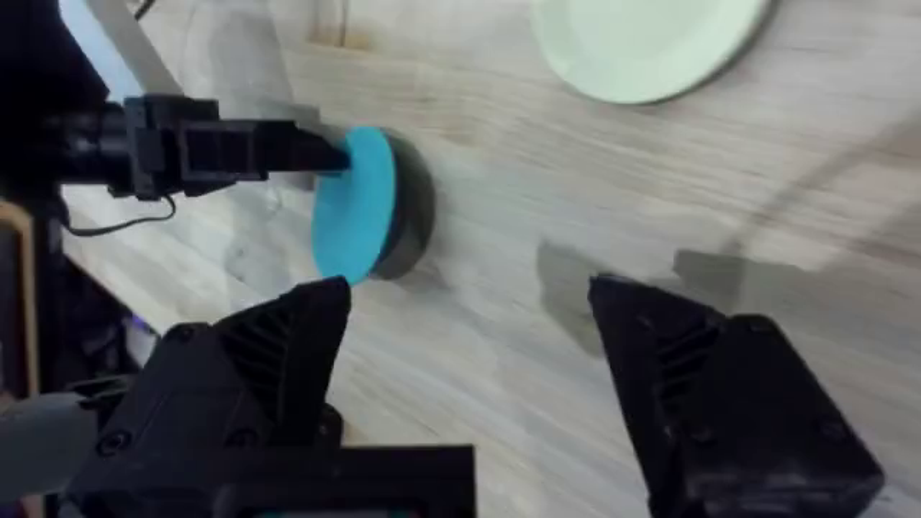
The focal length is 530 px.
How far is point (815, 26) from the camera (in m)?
0.218
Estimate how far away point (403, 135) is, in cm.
35.9
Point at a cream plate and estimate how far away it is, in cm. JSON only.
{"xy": [648, 45], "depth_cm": 25.3}
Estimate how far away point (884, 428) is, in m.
0.220
